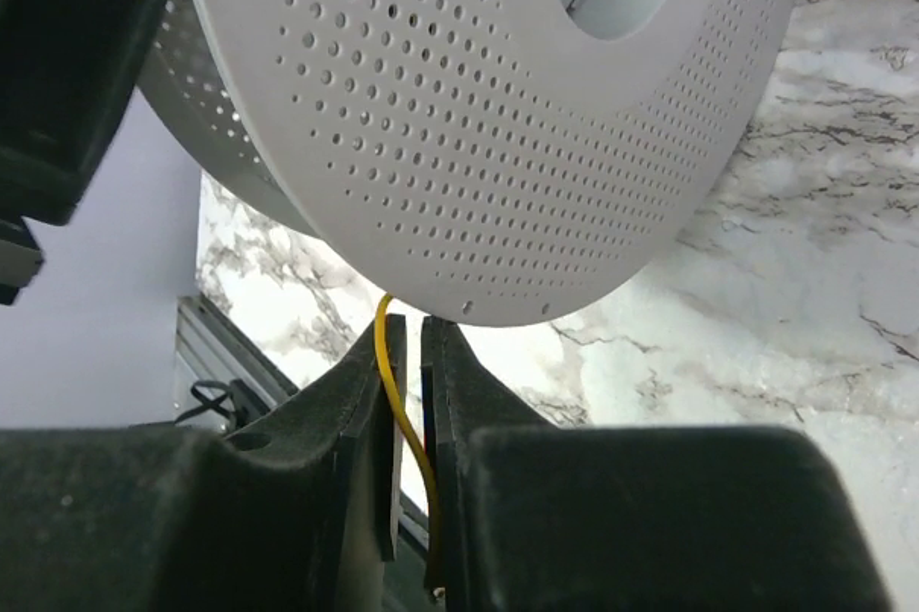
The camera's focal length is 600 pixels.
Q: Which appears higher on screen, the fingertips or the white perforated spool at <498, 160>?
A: the white perforated spool at <498, 160>
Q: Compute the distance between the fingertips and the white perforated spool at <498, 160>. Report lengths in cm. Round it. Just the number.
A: 5
